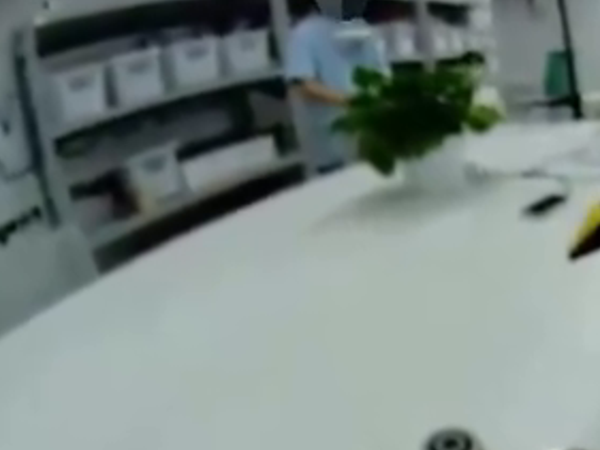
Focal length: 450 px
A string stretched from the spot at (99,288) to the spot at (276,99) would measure 8.1 feet.
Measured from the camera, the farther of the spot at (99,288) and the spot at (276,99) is the spot at (276,99).
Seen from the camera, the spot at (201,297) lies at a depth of 2.4 feet.
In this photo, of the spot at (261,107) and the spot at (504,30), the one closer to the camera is the spot at (261,107).
